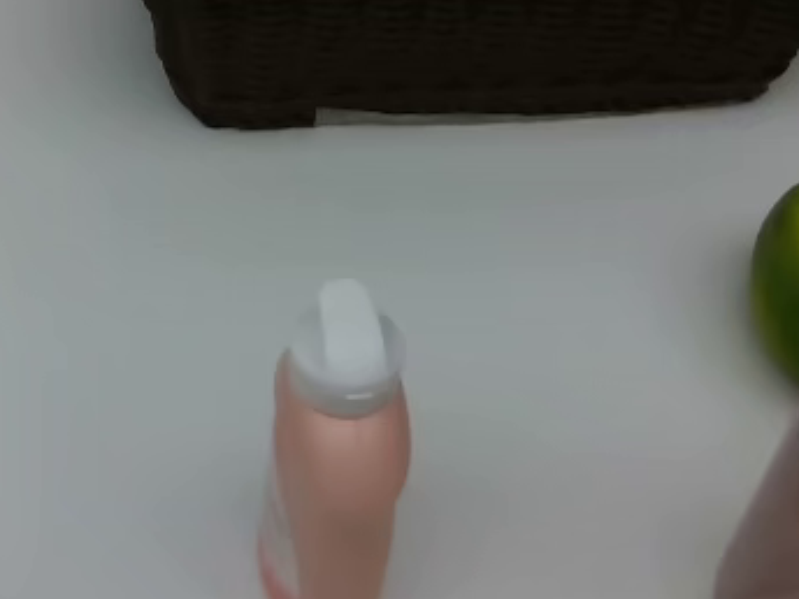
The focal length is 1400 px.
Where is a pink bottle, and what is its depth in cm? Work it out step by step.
Pixel: (337, 477)
Edge pixels: (274, 460), (406, 473)
Apparent size = √((406 - 274)² + (473 - 460)²) = 133 px
True size ≈ 3.4 cm
Depth = focal length · true size / apparent size = 1400 · 3.4 / 133 = 35.8 cm
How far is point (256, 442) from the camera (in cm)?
44.8
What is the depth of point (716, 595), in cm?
41.4
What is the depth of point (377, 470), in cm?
34.1
